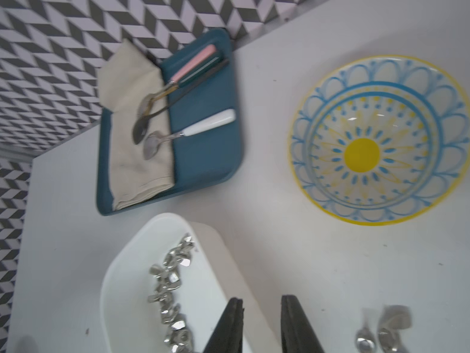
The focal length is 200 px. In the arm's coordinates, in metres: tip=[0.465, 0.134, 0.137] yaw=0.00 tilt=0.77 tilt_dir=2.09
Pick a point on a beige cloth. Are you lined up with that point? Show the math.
Beige cloth: at (129, 77)
Spot straight below the gripper: (300, 263)
Error right in the picture ~ -0.262 m
Error up in the picture ~ 0.259 m
Picture right, in the arm's axes = (cos(yaw), sin(yaw)) = (cos(0.00), sin(0.00)) = (1.000, 0.000)
Picture up, in the arm's axes = (-sin(yaw), cos(yaw)) = (0.000, 1.000)
Move = error right * picture right + error up * picture up = -0.262 * (1.000, 0.000) + 0.259 * (0.000, 1.000) = (-0.262, 0.259) m
Goal = tip + move = (0.465, 0.134) + (-0.262, 0.259) = (0.203, 0.393) m
Distance to move = sqrt((-0.262)**2 + 0.259**2) = 0.368 m
Lined up (within 0.02 m)? 0.368 >= 0.02, so no
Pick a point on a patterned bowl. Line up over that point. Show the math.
Patterned bowl: at (381, 142)
Spot straight below the gripper: (300, 263)
Error right in the picture ~ 0.077 m
Error up in the picture ~ 0.104 m
Picture right, in the arm's axes = (cos(yaw), sin(yaw)) = (cos(0.00), sin(0.00)) = (1.000, 0.000)
Picture up, in the arm's axes = (-sin(yaw), cos(yaw)) = (0.000, 1.000)
Move = error right * picture right + error up * picture up = 0.077 * (1.000, 0.000) + 0.104 * (0.000, 1.000) = (0.077, 0.104) m
Goal = tip + move = (0.465, 0.134) + (0.077, 0.104) = (0.542, 0.238) m
Distance to move = sqrt(0.077**2 + 0.104**2) = 0.129 m
Already lined up (within 0.02 m)? 0.129 >= 0.02, so no
